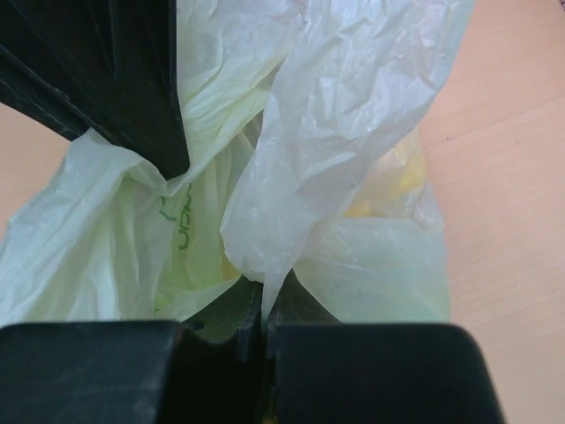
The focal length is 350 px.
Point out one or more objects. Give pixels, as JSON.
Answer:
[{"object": "bag", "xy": [335, 132]}]

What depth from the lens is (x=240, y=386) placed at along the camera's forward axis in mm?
58

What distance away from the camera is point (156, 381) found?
31 mm

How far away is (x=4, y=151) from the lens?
33.9 centimetres

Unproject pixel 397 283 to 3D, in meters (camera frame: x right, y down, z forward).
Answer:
(0.069, 0.042, 0.211)

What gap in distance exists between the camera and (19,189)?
32.2 cm

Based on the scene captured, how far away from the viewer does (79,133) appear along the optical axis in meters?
0.11

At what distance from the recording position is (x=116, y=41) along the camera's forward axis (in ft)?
0.31

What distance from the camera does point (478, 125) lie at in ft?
0.94

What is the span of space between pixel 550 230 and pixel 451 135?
101 mm

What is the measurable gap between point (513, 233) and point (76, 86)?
282 mm

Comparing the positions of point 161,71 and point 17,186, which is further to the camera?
point 17,186

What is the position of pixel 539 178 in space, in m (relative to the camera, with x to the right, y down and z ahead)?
(0.197, -0.027, 0.266)

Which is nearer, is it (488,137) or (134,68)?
(134,68)

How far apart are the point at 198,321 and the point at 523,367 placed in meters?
0.24

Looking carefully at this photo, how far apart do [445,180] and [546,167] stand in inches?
3.02

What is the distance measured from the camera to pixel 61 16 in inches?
3.11

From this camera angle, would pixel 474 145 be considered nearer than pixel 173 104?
No
